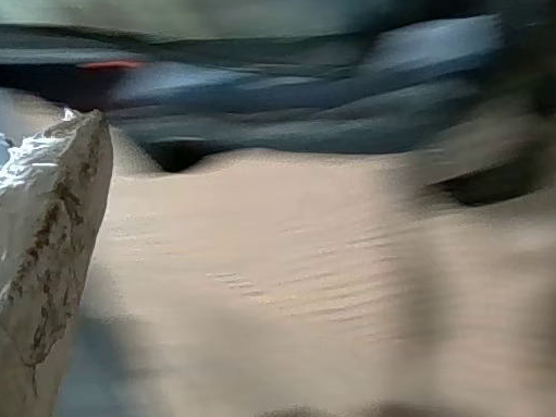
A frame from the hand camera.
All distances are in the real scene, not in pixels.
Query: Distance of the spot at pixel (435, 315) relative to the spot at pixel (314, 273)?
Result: Looks like 9.2 cm.
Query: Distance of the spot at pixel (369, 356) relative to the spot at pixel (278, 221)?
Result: Looks like 11.0 cm.
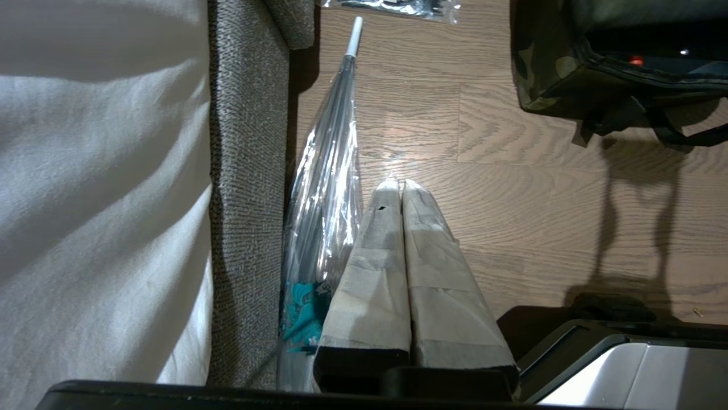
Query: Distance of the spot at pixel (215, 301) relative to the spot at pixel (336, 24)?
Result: Looks like 50.2 cm.
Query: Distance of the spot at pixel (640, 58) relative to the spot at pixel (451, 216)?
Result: Looks like 31.5 cm.
